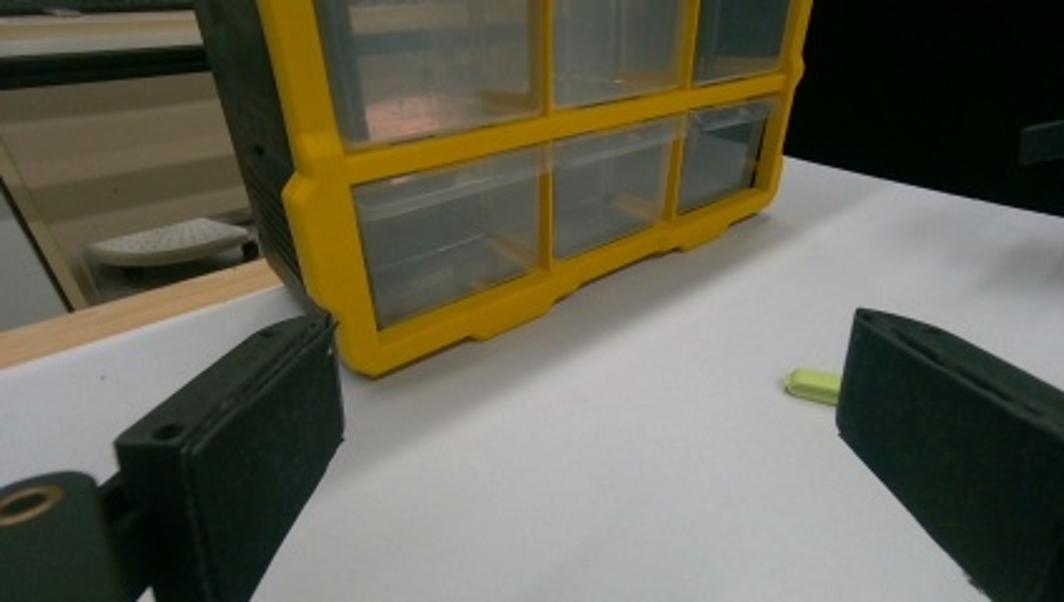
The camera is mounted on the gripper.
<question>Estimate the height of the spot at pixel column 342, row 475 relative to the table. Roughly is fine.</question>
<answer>About 0 cm</answer>
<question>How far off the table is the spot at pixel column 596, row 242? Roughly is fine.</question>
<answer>About 3 cm</answer>
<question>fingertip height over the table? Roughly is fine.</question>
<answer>About 12 cm</answer>
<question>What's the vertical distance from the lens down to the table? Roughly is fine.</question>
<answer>About 19 cm</answer>
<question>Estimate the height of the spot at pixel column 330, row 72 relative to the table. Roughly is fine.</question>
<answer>About 16 cm</answer>
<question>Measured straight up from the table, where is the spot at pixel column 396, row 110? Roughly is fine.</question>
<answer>About 14 cm</answer>
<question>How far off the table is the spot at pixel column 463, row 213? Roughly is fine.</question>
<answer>About 8 cm</answer>
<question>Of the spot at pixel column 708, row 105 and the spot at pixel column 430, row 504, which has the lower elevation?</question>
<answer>The spot at pixel column 430, row 504</answer>
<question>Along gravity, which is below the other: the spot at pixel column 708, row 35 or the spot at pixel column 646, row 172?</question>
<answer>The spot at pixel column 646, row 172</answer>
